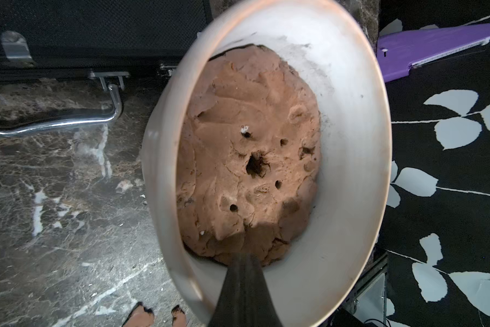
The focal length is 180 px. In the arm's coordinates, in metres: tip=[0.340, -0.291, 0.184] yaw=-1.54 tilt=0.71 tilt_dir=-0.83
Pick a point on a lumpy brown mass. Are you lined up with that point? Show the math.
Lumpy brown mass: pixel (261, 103)
Going straight down, the gripper lands at: (216, 236)
Offset right in the picture: about 0.028 m
Offset up in the picture: about 0.084 m
Picture right, in the arm's axes = (cos(yaw), sin(yaw)) = (cos(-1.54), sin(-1.54)) = (0.031, -1.000)
Picture up, in the arm's axes = (-sin(yaw), cos(yaw)) = (1.000, 0.031)
Move = offset right * picture right + offset up * picture up = 0.028 * (0.031, -1.000) + 0.084 * (1.000, 0.031) = (0.085, -0.025) m
New position = tip + move = (0.340, -0.291) + (0.085, -0.025) = (0.425, -0.316) m
Length of the move = sqrt(0.085^2 + (-0.025)^2) = 0.089 m
Lined up (within 0.02 m)? 0.089 >= 0.02, so no
